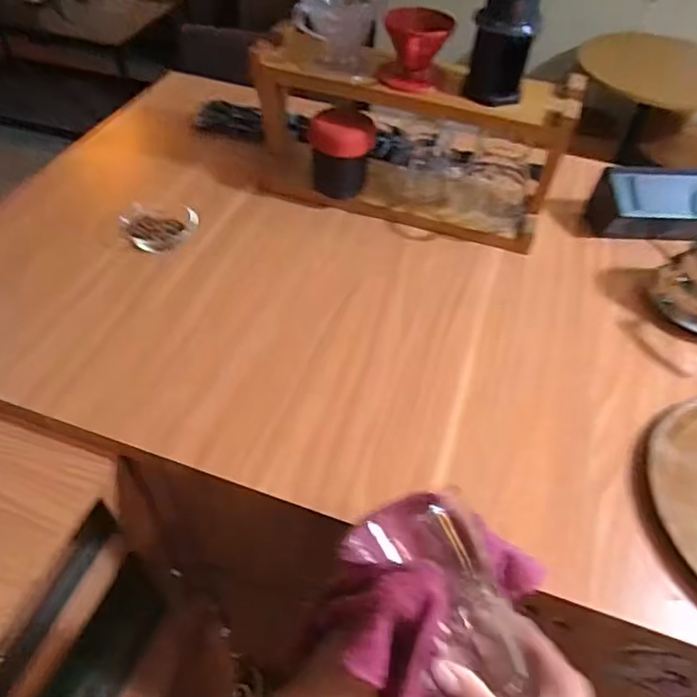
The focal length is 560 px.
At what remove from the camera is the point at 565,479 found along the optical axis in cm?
58.6

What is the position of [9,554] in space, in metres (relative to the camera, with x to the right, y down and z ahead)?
(-0.335, 0.204, 0.557)

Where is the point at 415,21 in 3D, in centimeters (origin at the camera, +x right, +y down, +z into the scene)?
(8.6, -42.4, 73.0)

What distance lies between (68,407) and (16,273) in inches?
9.70

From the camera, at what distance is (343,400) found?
647 mm

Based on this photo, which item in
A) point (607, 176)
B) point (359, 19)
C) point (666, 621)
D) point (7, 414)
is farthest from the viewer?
point (607, 176)

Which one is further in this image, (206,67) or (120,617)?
(206,67)

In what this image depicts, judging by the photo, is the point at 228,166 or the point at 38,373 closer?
the point at 38,373

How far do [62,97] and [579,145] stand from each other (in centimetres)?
217.3

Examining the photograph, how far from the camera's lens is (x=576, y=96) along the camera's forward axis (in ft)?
2.38

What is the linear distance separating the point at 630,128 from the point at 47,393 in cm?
253.5

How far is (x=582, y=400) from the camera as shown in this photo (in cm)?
65.9

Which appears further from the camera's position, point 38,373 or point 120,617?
point 120,617

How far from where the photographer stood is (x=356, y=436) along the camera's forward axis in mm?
617

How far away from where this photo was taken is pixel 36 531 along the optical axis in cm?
57.0

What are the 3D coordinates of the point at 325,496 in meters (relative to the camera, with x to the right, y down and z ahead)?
(-0.023, 0.148, 0.564)

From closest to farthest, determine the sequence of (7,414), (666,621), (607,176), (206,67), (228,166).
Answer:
(666,621) → (7,414) → (607,176) → (228,166) → (206,67)

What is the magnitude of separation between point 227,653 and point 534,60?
2573 mm

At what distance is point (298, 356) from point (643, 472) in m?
0.40

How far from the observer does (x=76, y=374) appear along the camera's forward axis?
64.7 centimetres

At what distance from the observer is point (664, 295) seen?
29.76 inches

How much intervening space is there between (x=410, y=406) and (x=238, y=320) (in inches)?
9.66

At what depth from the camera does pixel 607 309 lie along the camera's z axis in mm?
760
